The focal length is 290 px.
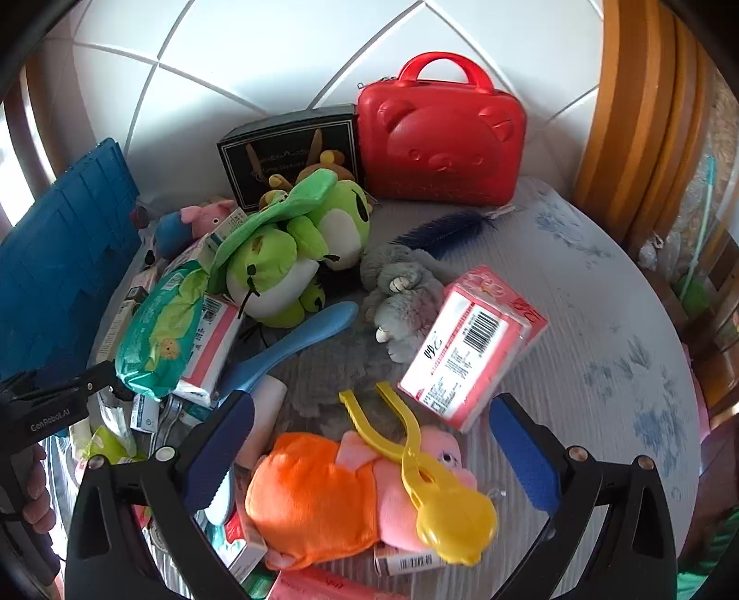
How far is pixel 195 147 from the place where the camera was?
521 mm

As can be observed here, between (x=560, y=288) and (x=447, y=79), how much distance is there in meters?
0.452

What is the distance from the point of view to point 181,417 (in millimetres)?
257

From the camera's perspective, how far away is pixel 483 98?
13.00 inches

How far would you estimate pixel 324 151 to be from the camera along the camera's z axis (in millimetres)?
460

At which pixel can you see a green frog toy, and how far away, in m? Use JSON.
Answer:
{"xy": [296, 249], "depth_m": 0.272}

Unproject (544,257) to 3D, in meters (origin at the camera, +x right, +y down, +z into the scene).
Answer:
(0.304, -0.095, 0.416)

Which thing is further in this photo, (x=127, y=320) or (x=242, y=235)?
(x=127, y=320)

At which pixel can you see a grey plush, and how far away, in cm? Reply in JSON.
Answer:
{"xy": [402, 296], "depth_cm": 29.2}

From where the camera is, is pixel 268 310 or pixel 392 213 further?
pixel 392 213

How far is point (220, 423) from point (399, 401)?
0.666 ft

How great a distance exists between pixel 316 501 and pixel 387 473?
59 mm

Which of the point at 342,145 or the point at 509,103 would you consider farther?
the point at 342,145

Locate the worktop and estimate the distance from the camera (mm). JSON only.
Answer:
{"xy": [601, 286], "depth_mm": 369}

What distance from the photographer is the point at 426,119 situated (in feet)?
1.207

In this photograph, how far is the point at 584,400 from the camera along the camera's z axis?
26.5cm

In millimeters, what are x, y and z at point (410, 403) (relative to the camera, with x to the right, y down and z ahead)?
(45, 100, 299)

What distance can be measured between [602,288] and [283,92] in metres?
0.740

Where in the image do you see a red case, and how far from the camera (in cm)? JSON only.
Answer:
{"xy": [439, 139], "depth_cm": 38.7}

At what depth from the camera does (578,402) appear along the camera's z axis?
26.5cm

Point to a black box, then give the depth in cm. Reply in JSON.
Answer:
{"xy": [291, 148], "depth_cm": 45.6}

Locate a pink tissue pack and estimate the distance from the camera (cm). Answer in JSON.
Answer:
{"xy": [471, 342], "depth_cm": 22.9}

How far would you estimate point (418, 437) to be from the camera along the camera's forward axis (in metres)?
0.218
